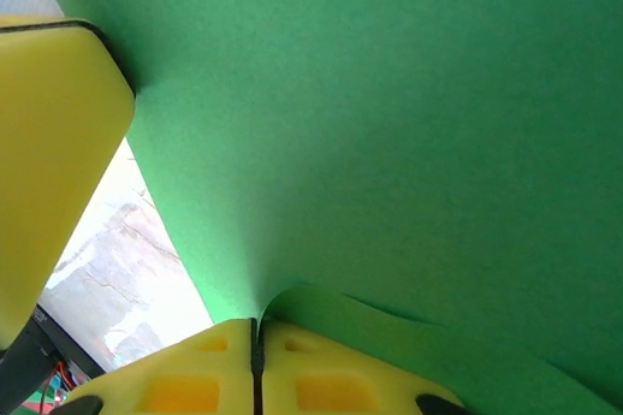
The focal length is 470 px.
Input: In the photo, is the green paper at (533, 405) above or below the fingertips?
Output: below
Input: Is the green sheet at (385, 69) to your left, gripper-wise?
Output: no
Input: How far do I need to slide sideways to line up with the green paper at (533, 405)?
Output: right by 1.2 in
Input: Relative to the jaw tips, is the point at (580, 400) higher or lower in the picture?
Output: lower
